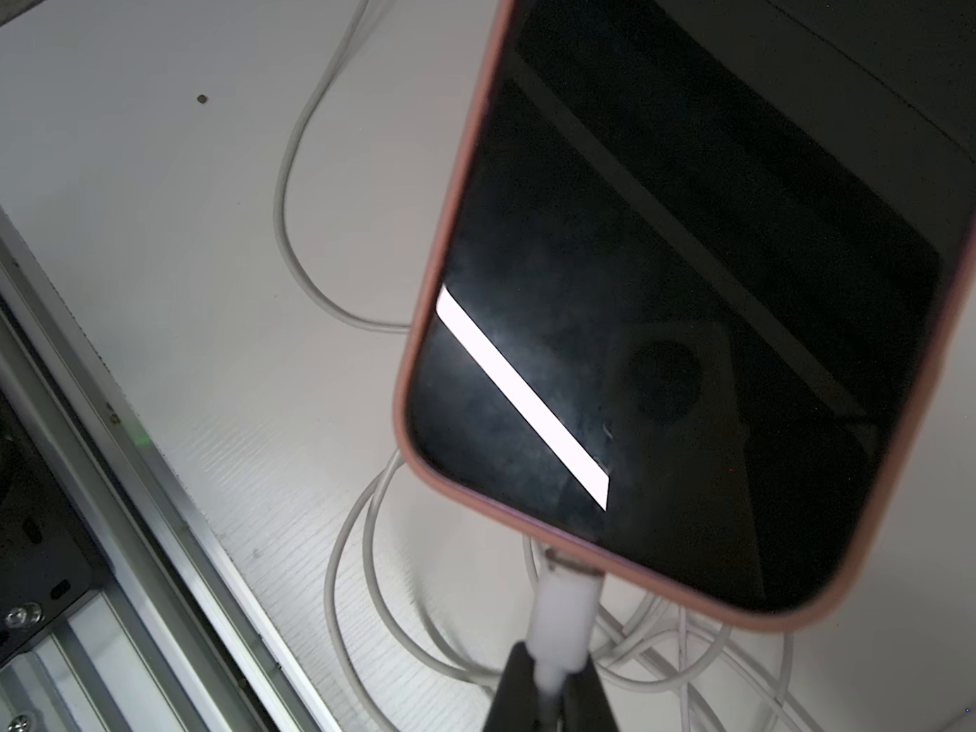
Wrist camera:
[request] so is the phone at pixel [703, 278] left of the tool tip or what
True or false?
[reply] false
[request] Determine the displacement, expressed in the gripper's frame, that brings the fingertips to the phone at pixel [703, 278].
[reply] 2.3 cm to the right, 7.0 cm up, 1.2 cm forward
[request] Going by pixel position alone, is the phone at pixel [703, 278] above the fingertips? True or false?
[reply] true
